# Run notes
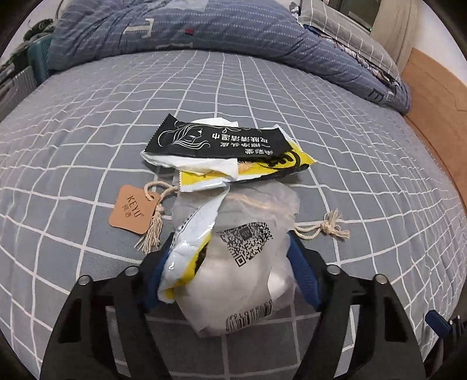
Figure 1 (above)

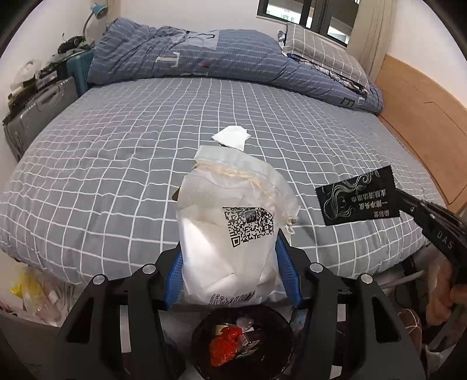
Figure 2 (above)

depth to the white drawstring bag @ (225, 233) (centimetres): 9.8
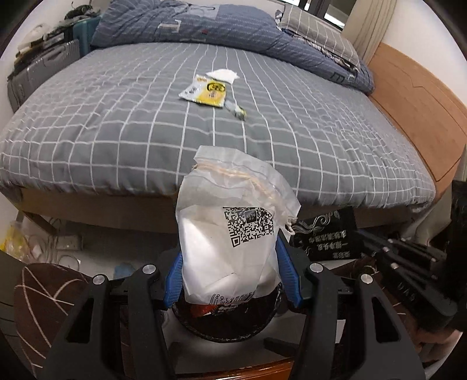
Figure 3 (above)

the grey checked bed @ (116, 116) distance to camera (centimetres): 23.4
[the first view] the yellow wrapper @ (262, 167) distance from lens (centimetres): 13.0
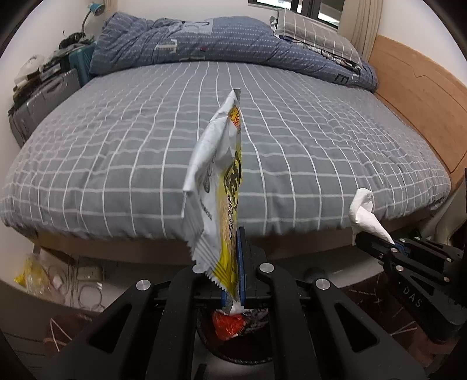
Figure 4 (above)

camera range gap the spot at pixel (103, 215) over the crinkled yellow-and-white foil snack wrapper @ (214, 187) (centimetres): 14.4
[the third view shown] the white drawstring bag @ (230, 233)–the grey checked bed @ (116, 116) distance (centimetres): 27.6
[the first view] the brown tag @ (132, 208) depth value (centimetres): 11.3
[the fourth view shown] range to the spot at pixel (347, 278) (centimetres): 60.0
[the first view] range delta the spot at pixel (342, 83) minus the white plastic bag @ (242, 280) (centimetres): 47.9
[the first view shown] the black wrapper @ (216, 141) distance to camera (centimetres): 13.8
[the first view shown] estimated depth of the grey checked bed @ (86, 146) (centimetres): 14.5
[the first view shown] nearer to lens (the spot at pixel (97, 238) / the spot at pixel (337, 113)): spot at pixel (97, 238)
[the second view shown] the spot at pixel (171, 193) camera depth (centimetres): 28.9
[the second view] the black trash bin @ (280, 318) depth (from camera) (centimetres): 39.6
